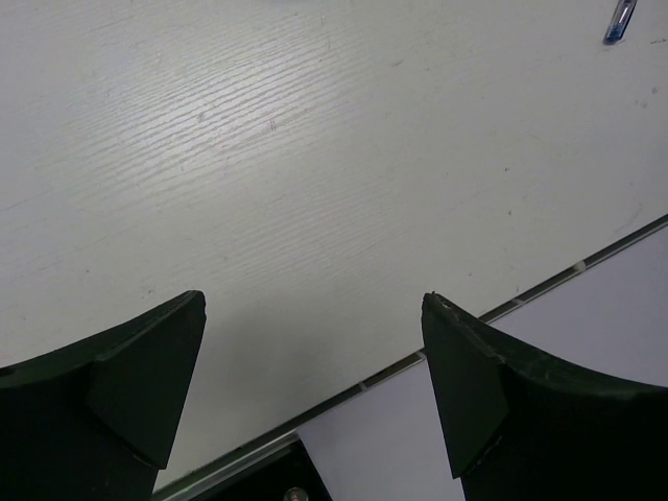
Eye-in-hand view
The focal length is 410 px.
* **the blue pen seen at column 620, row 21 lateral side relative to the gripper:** Right.
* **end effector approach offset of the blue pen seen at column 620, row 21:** 27.4 centimeters.
